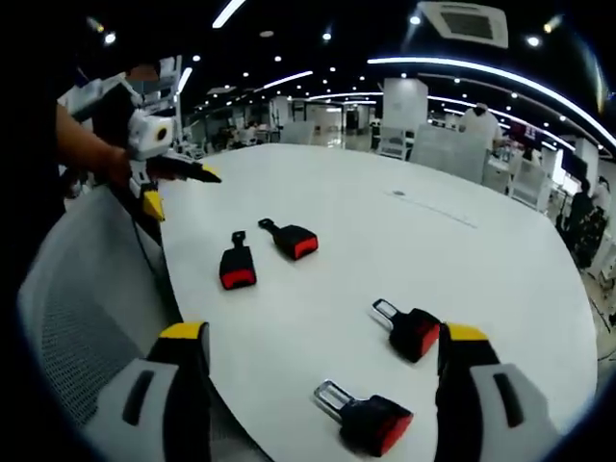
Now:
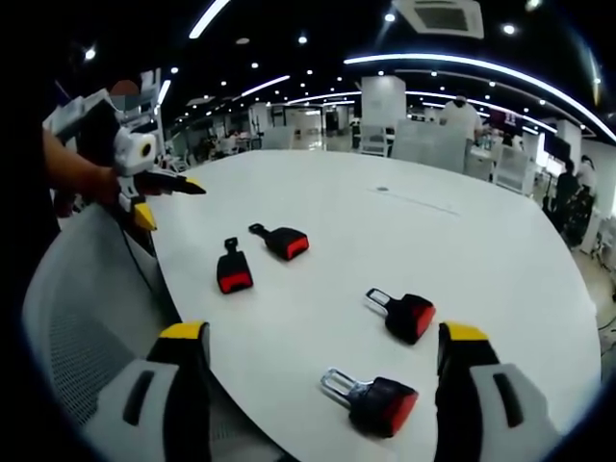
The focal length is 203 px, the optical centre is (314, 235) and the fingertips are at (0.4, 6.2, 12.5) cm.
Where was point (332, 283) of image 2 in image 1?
[338, 288]
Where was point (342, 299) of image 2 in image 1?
[346, 307]
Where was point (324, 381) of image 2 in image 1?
[318, 393]
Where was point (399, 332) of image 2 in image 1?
[403, 348]
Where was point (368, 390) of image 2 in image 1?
[362, 406]
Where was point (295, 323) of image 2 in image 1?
[295, 328]
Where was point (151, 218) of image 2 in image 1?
[160, 209]
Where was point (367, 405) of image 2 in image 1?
[360, 421]
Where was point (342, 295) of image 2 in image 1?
[346, 301]
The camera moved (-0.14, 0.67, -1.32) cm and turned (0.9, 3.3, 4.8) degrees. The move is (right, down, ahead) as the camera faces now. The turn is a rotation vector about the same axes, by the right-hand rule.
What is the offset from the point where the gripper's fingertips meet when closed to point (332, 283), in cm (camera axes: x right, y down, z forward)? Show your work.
Same point in image 1: (338, 288)
Lens distortion: small
Corrected for the turn = (338, 288) rotated by (-0.9, -3.3, -4.8) degrees = (331, 289)
Parallax in y = 289 - 283 = 6 px, too small to triangulate
Depth by eye ~ 27.8 cm
Right of the camera = (x - centre x) * depth / focal length = (332 - 314) * 27.8 / 203 = 2.5 cm
Down from the camera = (y - centre y) * depth / focal length = (283 - 235) * 27.8 / 203 = 6.6 cm
From the fingertips = (right, down, depth) - fingertips = (2.5, 6.6, 27.8) - (0.4, 6.2, 12.5) = (2.1, 0.4, 15.3) cm
Is that point where the fingertips would close? no
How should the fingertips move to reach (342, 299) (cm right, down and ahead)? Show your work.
Same point in image 1: (346, 307)
Lens distortion: small
Corrected for the turn = (346, 307) rotated by (-0.9, -3.3, -4.8) degrees = (340, 308)
Parallax in y = 308 - 299 = 9 px, too small to triangulate
Depth by eye ~ 25.1 cm
Right of the camera ~ 3.6 cm
Down from the camera ~ 8.2 cm
From the fingertips = (right, down, depth) - fingertips = (3.6, 8.2, 25.1) - (0.4, 6.2, 12.5) = (3.2, 2.0, 12.6) cm
Is that point where the fingertips would close? no
